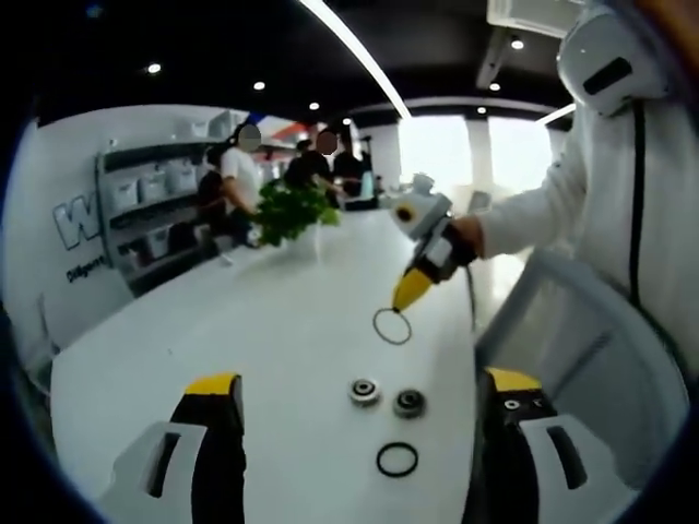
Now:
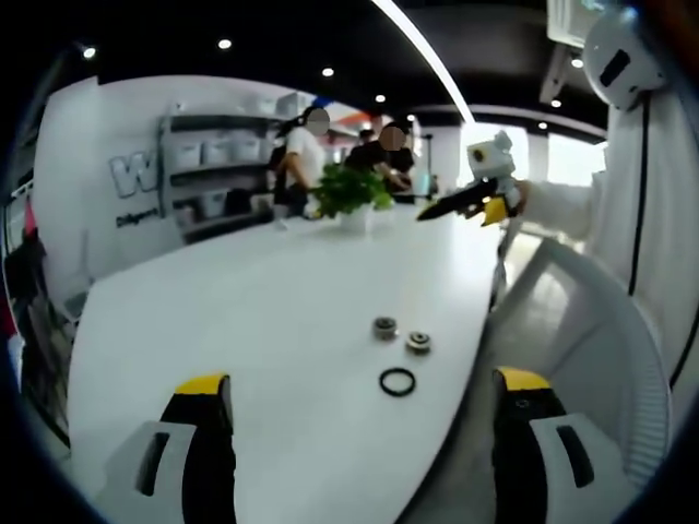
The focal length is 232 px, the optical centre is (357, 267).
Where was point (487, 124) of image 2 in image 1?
[424, 117]
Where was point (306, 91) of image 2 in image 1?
[238, 108]
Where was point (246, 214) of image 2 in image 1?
[192, 248]
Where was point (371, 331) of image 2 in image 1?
[350, 398]
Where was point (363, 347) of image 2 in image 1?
[344, 422]
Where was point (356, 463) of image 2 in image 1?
out of view
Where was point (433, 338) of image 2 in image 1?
[423, 396]
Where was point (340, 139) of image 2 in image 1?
[277, 153]
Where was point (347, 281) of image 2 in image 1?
[306, 328]
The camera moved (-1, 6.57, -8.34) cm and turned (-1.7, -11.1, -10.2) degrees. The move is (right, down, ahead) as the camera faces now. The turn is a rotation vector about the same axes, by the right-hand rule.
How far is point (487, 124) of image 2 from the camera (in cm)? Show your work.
Match in image 1: (424, 117)
Lens distortion: too large to triangulate
Depth ≈ 396.9 cm
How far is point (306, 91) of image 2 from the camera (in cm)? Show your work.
Match in image 1: (238, 108)
Lens distortion: too large to triangulate
Depth ≈ 272.0 cm
